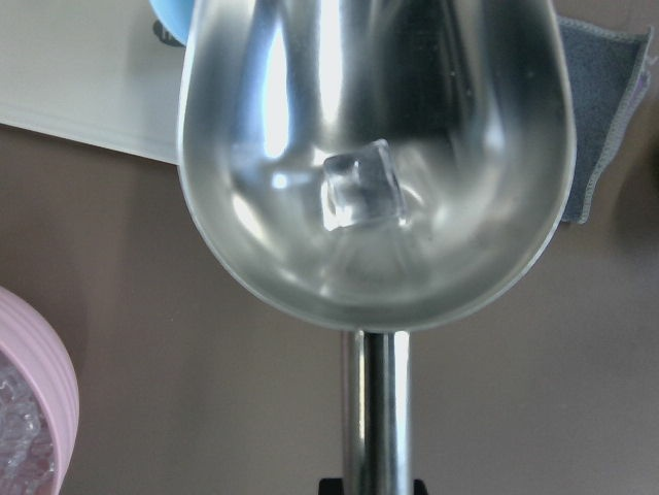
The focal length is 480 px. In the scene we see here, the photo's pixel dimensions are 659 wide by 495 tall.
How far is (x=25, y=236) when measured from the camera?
1.088ft

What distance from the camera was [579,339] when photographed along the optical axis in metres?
0.370

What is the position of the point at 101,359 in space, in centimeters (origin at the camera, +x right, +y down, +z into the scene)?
(-17.3, 8.5, 35.8)

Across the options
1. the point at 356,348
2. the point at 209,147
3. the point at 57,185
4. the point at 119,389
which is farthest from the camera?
the point at 119,389

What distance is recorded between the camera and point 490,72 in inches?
5.57

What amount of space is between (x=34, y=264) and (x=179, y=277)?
0.102 meters

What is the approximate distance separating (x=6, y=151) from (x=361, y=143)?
0.279 m

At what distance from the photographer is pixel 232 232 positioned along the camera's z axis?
131 mm

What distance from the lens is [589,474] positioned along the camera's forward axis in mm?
407

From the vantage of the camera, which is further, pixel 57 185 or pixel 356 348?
pixel 57 185

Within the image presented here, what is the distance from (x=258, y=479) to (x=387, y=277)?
0.314 meters

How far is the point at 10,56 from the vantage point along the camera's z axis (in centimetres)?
29.4

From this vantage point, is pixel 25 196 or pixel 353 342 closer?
pixel 353 342

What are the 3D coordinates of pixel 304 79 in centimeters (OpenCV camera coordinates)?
(-0.8, -5.0, 14.2)

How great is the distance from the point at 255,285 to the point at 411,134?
0.068 meters

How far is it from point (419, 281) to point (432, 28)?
0.255 feet

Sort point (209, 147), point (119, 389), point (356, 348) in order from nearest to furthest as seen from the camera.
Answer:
point (356, 348) → point (209, 147) → point (119, 389)

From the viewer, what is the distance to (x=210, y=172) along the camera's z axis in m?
0.130

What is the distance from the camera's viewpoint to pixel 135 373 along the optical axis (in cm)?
36.3

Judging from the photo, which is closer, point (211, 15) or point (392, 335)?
point (392, 335)

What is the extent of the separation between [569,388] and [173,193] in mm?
340

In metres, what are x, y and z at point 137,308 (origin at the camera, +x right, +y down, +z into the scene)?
(-0.142, 0.046, 0.350)

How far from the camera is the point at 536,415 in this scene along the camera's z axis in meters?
0.388
